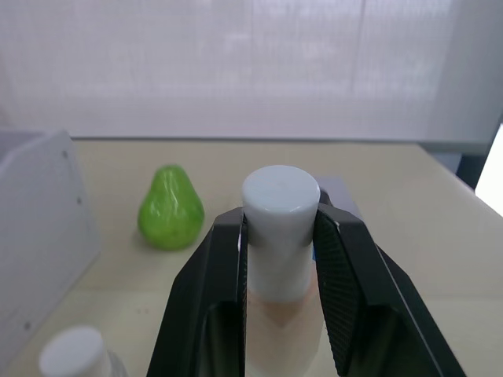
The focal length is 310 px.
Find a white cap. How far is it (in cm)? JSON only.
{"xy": [279, 196], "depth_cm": 9.1}
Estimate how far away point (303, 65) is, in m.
0.636
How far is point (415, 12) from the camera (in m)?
0.585
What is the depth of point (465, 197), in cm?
44.4
